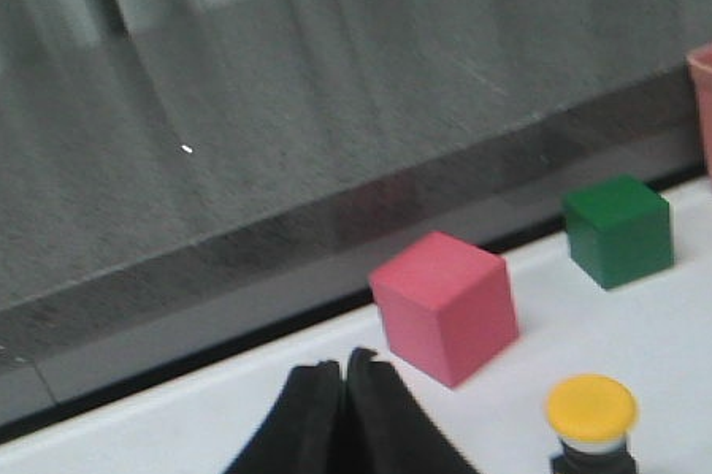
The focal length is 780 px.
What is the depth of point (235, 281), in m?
0.524
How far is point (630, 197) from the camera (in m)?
0.499
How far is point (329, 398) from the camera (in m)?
0.110
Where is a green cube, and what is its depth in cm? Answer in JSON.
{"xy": [616, 217], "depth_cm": 48.7}
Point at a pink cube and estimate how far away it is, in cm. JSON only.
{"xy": [443, 297], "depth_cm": 45.1}
